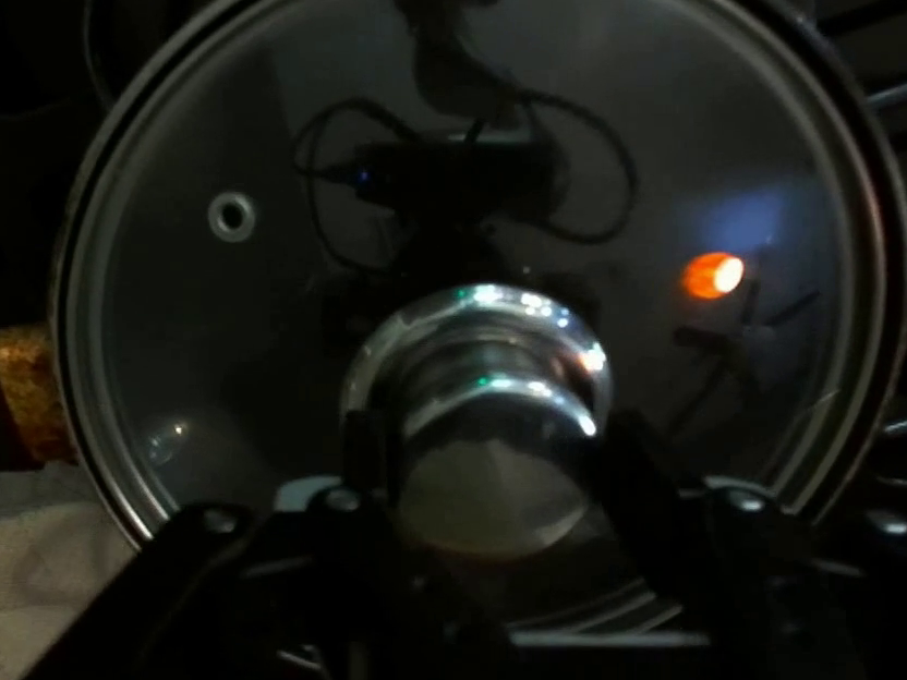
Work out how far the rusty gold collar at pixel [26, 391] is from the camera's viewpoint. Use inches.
~7.6 in
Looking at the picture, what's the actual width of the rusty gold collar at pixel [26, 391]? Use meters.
~0.013 m
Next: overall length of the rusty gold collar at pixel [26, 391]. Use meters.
~0.035 m
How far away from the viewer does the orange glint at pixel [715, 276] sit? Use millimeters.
~184 mm
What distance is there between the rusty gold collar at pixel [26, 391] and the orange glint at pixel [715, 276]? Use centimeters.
~16.5 cm
